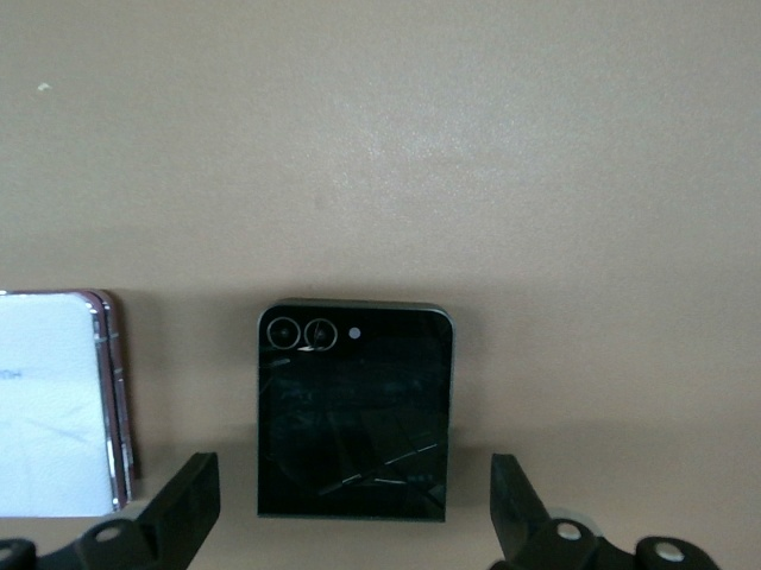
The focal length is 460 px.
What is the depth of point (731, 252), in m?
0.175
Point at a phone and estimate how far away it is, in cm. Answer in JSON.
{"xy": [354, 373], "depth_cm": 16.2}
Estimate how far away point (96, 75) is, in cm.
16.6
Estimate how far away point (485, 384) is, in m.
0.180
